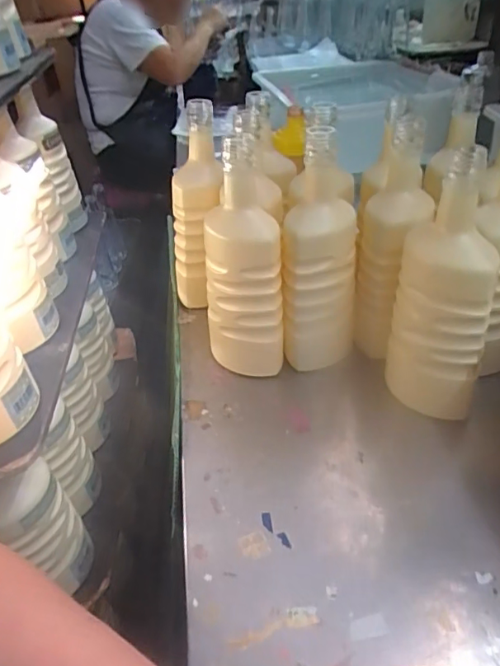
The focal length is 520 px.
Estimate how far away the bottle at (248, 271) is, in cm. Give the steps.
Edge pixels: (239, 138), (247, 375)
Actual size ~ 26.4 cm
Size in pixels = sqrt((247 - 239)**2 + (375 - 138)**2) = 237 px
Distance = focal length * actual size / size in pixels = 520 * 26.4 / 237 = 57.9 cm
